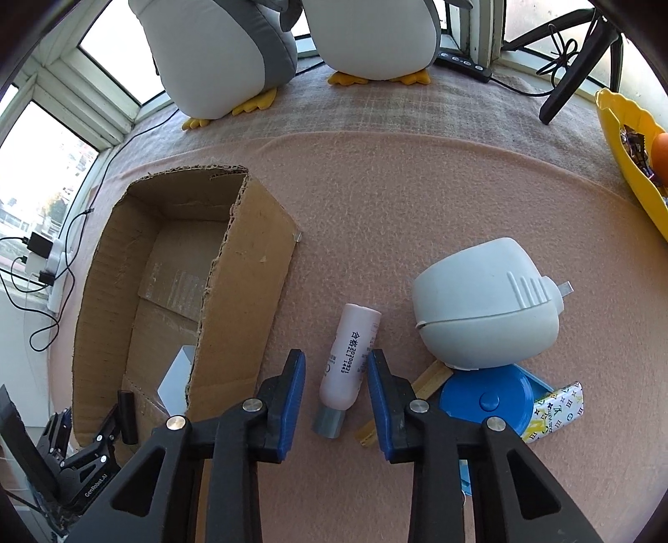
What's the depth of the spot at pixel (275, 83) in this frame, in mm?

approx. 211 mm

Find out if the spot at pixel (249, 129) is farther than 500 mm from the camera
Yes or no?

no

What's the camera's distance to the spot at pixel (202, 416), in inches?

approx. 3.8 in

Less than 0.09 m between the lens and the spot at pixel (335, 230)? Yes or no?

no

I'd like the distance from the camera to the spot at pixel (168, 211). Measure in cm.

approx. 19.5 cm

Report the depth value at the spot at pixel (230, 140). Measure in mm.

approx. 224 mm

